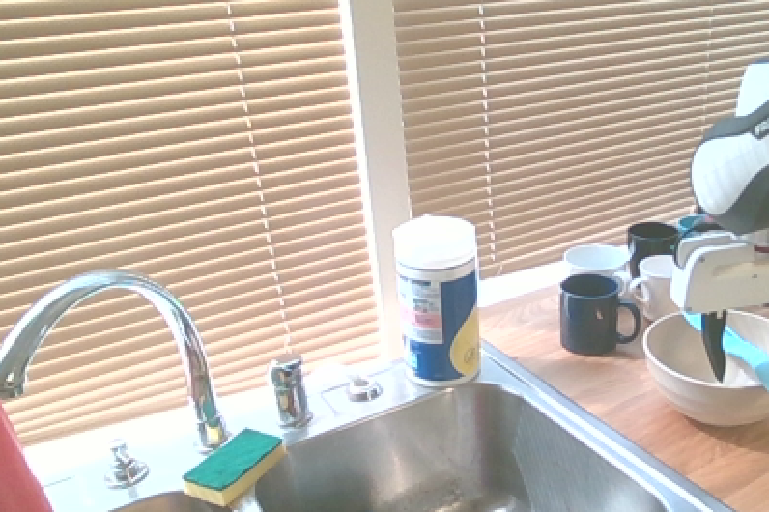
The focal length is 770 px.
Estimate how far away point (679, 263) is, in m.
0.788
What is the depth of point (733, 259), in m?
0.779
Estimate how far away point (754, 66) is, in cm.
70.7
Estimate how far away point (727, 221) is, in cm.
64.0
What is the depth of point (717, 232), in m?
0.780
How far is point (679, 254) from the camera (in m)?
0.782
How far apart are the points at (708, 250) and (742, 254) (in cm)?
3.9
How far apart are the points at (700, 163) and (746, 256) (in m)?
0.175
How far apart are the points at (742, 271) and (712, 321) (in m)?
0.064
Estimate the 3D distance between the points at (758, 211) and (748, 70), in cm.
17.6
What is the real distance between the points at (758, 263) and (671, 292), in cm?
9.1
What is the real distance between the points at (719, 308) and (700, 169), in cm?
21.5
